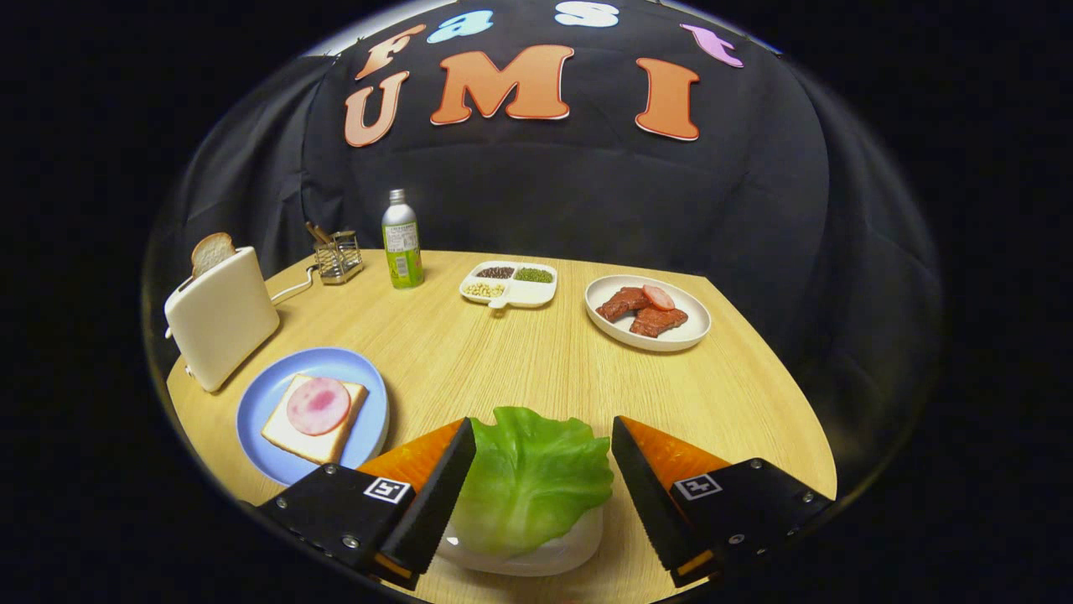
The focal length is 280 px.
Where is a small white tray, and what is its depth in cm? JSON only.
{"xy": [526, 294], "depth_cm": 44.1}
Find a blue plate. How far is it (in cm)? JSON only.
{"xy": [337, 363], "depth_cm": 24.3}
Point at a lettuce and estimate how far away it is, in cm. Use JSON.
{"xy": [538, 479], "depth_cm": 14.9}
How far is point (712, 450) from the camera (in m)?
0.195
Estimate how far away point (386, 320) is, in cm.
37.0
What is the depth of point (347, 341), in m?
0.312
